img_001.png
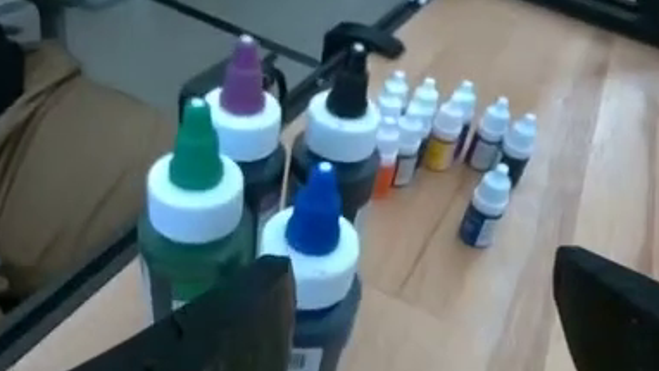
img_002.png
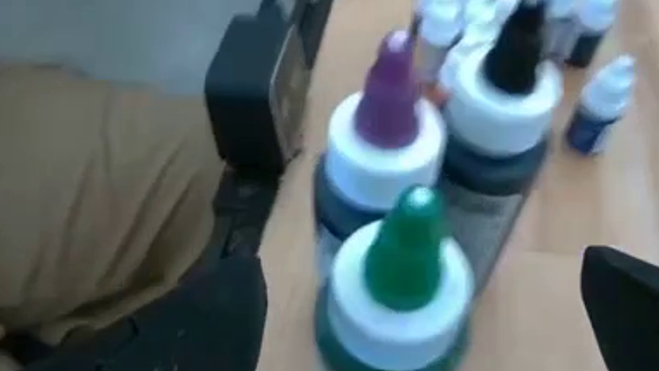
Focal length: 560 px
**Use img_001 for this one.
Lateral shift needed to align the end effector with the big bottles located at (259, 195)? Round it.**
2 in left

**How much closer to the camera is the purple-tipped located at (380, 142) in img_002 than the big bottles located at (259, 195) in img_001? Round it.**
3 in

